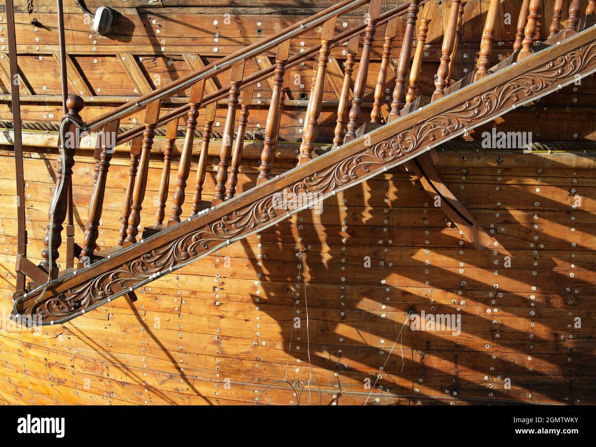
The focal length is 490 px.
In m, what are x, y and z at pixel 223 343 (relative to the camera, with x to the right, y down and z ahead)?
(-0.60, 0.97, 4.01)

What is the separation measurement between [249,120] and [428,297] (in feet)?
6.45

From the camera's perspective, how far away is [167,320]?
4.06 metres

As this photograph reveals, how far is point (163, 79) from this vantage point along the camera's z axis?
3906mm

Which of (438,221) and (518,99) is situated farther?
(438,221)

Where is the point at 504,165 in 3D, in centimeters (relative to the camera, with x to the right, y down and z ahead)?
(152, -43, 365)

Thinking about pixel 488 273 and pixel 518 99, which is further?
pixel 488 273

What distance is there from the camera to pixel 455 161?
3.69m

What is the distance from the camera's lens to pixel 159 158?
12.8 feet

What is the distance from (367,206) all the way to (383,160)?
870mm

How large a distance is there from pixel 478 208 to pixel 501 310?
2.66 feet

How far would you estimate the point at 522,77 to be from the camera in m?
2.93

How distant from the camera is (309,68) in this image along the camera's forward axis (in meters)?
3.82

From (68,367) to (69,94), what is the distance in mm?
2324

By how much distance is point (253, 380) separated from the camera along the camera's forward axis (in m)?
4.01

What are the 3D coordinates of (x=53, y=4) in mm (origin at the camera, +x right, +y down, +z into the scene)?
(-1947, -1744, 3939)

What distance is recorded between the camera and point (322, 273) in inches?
153

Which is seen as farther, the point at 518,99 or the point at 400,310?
the point at 400,310

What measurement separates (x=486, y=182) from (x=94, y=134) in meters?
3.03

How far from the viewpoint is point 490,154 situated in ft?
12.0

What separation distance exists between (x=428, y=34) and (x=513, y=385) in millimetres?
2763
